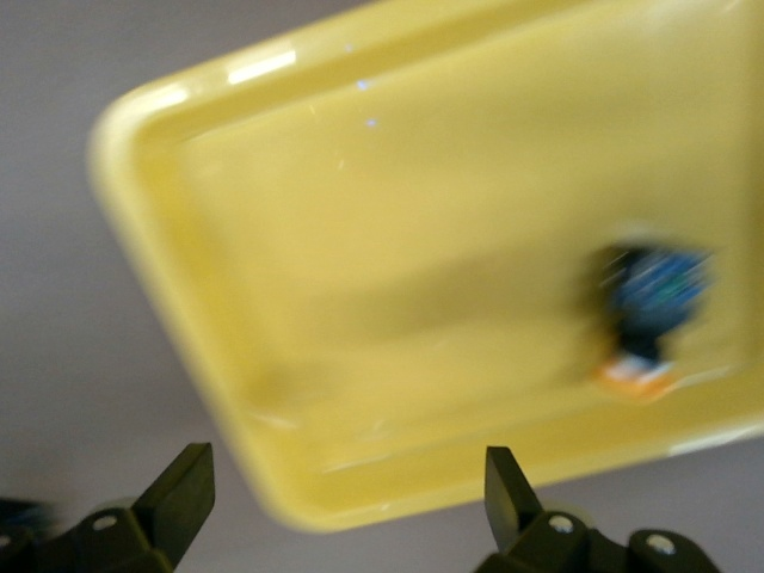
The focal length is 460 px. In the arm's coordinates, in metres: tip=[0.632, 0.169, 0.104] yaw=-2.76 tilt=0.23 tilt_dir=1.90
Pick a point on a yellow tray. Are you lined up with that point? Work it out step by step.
Yellow tray: pixel (393, 239)
Where the gripper would land: (366, 328)
Error right in the picture ≈ 0.015 m
Error up in the picture ≈ 0.052 m
Picture right, in the arm's axes = (cos(yaw), sin(yaw)) = (cos(-2.76), sin(-2.76)) = (-0.928, -0.372)
Picture up, in the arm's axes = (-sin(yaw), cos(yaw)) = (0.372, -0.928)
Move = error right * picture right + error up * picture up = 0.015 * (-0.928, -0.372) + 0.052 * (0.372, -0.928) = (0.005, -0.054) m
New position = tip + move = (0.632, 0.169) + (0.005, -0.054) = (0.637, 0.115) m
Length of the move = sqrt(0.005^2 + (-0.054)^2) = 0.054 m
Lined up (within 0.02 m)? 0.054 >= 0.02, so no
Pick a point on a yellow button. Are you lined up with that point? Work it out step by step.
Yellow button: pixel (651, 306)
Where the gripper would land: (366, 328)
Error right in the picture ≈ 0.143 m
Error up in the picture ≈ 0.024 m
Picture right, in the arm's axes = (cos(yaw), sin(yaw)) = (cos(-2.76), sin(-2.76)) = (-0.928, -0.372)
Picture up, in the arm's axes = (-sin(yaw), cos(yaw)) = (0.372, -0.928)
Move = error right * picture right + error up * picture up = 0.143 * (-0.928, -0.372) + 0.024 * (0.372, -0.928) = (-0.124, -0.075) m
New position = tip + move = (0.632, 0.169) + (-0.124, -0.075) = (0.508, 0.094) m
Length of the move = sqrt((-0.124)^2 + (-0.075)^2) = 0.145 m
Lined up (within 0.02 m)? 0.145 >= 0.02, so no
